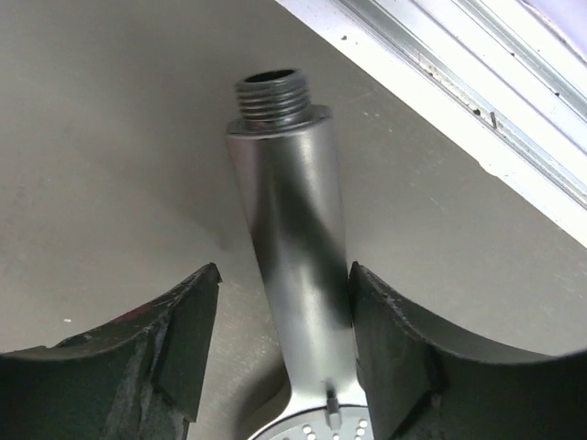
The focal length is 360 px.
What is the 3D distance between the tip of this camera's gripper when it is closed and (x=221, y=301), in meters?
0.042

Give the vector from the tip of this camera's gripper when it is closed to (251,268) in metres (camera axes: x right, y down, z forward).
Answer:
(-0.015, 0.001, 0.017)

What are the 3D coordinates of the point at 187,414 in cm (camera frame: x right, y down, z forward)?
(-3.0, 5.5, 10.2)

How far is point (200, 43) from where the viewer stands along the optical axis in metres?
0.134

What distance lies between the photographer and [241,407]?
194 millimetres

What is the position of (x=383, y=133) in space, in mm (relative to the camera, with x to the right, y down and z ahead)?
(37, -37, 146)

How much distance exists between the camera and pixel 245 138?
4.10 inches

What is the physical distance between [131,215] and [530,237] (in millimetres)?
180

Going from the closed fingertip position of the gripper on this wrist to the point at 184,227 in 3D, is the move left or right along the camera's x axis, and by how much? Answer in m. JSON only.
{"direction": "left", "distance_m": 0.044}

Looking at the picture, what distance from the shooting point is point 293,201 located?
0.361 feet

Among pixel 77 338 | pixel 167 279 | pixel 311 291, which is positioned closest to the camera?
pixel 77 338

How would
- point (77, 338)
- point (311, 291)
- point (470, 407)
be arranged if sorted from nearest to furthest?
point (470, 407) < point (77, 338) < point (311, 291)

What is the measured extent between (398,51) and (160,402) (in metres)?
0.139

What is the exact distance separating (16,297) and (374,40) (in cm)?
19.6

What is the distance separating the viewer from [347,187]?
0.504 ft

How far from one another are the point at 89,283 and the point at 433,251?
0.161m

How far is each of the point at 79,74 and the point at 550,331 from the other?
9.61 inches

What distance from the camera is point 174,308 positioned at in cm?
9.5

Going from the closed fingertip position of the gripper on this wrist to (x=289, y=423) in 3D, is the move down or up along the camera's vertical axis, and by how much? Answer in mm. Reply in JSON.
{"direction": "down", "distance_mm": 73}

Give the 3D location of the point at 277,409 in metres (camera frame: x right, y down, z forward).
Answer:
(-0.008, 0.090, 0.172)

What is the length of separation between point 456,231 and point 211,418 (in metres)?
0.162

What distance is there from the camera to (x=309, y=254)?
119 millimetres

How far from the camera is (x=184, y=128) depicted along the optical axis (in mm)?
144

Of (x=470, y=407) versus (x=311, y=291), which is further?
(x=311, y=291)

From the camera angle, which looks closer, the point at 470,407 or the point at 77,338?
the point at 470,407

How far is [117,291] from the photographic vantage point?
0.169m

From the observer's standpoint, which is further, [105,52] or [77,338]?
[105,52]
